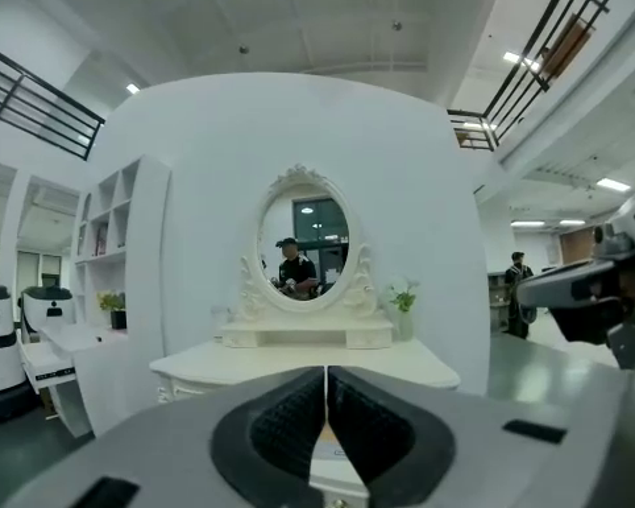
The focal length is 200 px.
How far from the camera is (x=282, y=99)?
113.9 cm

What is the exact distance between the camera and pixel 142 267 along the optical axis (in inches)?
38.61

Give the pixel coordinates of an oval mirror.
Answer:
(303, 244)

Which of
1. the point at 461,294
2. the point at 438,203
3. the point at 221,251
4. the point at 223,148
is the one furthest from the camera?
the point at 223,148

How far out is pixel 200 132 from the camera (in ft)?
4.06

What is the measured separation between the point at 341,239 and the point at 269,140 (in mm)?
756

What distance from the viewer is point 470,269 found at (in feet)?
2.60

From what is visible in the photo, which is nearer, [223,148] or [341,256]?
[341,256]

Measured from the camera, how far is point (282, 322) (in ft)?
2.76

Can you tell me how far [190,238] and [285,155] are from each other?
29.40 inches

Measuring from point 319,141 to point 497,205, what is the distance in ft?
13.82

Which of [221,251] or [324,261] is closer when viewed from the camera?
[324,261]

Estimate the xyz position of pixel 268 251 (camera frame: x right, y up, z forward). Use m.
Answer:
(-0.247, 0.014, 0.974)

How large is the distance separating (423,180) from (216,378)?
1178 mm

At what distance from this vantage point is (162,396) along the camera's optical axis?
0.50 m

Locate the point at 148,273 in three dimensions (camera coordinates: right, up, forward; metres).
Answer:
(-1.049, -0.109, 1.012)

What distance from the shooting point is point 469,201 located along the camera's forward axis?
2.765ft

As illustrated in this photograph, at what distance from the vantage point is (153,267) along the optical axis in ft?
3.46
